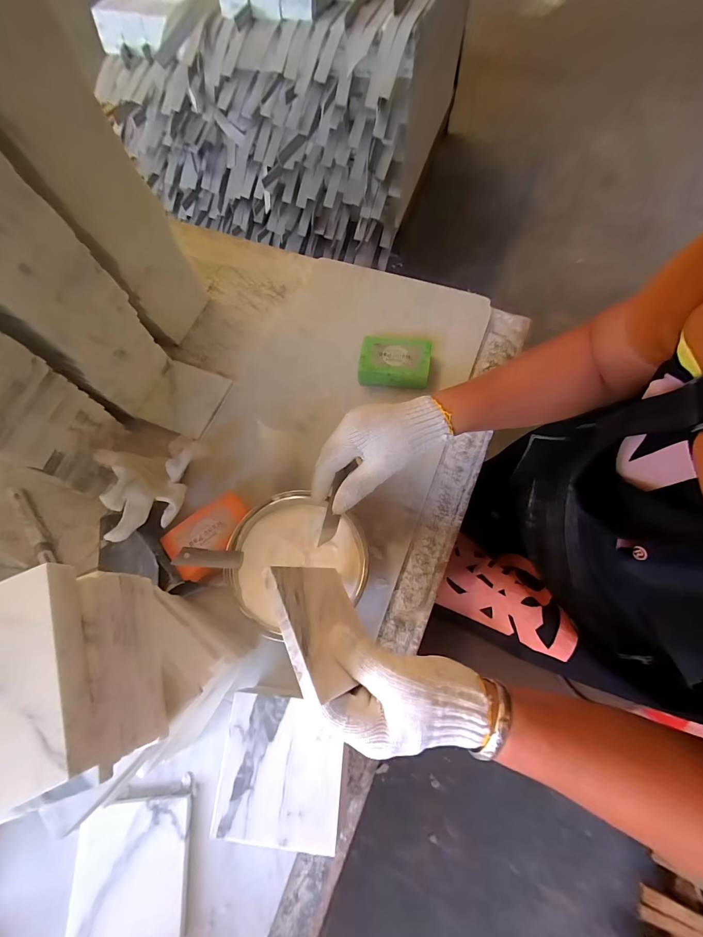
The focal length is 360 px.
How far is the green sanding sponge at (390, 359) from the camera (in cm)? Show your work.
Edges: (358, 362), (431, 362)
Actual size: about 9.9 cm
Size in the image = 431 - 358 = 73 px
Depth = focal length * actual size / size in the image = 360 * 9.9 / 73 = 48.8 cm
